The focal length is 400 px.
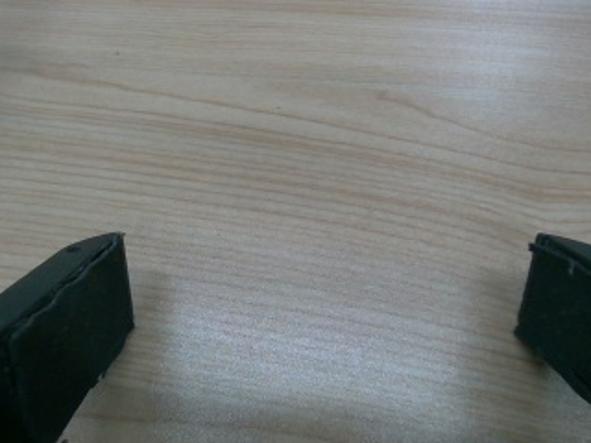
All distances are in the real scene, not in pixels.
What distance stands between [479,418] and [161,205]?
100 mm

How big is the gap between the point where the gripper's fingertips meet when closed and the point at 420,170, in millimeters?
40

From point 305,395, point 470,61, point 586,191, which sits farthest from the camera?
point 470,61

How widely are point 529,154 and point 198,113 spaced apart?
106 millimetres

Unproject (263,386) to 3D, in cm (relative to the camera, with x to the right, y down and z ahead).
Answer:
(-0.8, 4.0, 9.8)

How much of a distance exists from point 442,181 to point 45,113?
0.131 m

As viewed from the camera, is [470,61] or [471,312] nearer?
[471,312]

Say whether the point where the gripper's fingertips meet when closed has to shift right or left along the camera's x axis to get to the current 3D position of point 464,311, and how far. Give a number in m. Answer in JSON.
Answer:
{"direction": "right", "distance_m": 0.037}

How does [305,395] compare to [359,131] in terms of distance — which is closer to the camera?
[305,395]

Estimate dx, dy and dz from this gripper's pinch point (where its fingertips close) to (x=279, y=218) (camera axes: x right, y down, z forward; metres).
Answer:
(-0.012, -0.007, 0.004)

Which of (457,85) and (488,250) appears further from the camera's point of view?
(457,85)

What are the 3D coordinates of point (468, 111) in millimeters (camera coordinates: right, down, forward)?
(58, -37, 135)

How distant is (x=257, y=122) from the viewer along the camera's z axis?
0.426ft

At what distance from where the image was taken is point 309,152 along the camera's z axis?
126 mm

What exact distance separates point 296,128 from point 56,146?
7.7cm

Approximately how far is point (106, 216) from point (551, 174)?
135 millimetres

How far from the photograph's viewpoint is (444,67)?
143 mm

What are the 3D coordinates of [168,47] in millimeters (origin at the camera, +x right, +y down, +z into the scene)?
(-46, -63, 143)

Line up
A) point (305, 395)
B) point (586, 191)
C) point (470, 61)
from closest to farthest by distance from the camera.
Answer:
point (305, 395)
point (586, 191)
point (470, 61)

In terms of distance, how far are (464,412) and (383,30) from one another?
0.425ft

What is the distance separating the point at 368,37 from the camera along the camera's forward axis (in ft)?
0.486

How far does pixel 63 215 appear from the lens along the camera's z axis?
11.6cm

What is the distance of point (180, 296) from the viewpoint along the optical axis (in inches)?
4.24

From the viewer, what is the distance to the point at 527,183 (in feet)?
0.401

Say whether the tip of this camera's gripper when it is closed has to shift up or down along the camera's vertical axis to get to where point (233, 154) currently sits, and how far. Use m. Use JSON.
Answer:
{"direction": "up", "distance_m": 0.027}

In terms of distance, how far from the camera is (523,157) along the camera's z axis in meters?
0.126

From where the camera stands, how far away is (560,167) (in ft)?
0.409
